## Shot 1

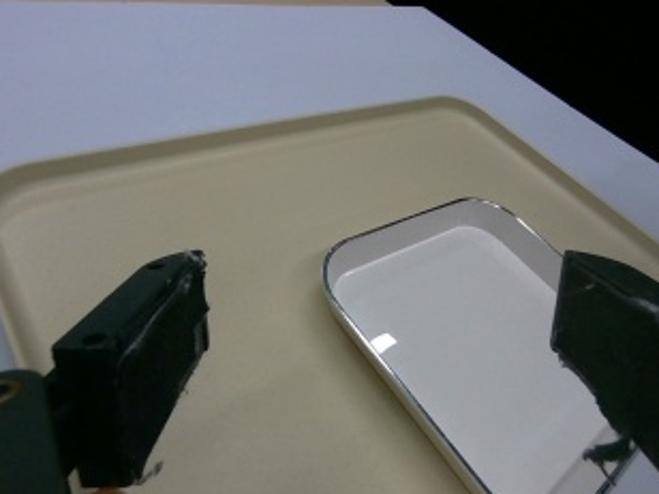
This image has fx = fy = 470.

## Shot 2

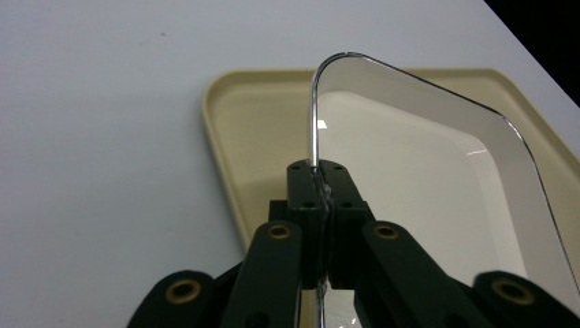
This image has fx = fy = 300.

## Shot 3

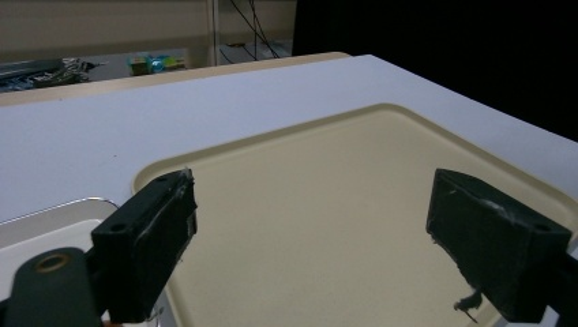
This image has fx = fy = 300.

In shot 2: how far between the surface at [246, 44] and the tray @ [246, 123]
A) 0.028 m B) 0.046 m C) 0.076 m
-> C
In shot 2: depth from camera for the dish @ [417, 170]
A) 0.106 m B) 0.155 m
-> B
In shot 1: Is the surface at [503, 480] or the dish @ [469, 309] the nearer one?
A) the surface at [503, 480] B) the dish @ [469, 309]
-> A
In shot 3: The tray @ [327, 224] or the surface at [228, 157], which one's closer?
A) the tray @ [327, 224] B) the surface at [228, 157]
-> A
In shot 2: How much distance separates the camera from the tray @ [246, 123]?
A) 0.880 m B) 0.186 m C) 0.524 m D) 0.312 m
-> B
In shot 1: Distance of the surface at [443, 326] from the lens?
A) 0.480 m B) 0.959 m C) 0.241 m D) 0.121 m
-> C
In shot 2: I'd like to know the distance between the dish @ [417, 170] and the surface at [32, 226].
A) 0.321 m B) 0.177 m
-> B
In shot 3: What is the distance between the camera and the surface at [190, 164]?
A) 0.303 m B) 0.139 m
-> A
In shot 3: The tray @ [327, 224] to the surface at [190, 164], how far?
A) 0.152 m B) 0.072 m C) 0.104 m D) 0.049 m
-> A
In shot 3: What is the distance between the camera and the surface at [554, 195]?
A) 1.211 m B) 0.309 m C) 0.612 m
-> B
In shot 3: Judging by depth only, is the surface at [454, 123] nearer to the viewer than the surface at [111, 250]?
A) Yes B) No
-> B
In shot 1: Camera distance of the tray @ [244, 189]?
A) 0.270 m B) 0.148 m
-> A
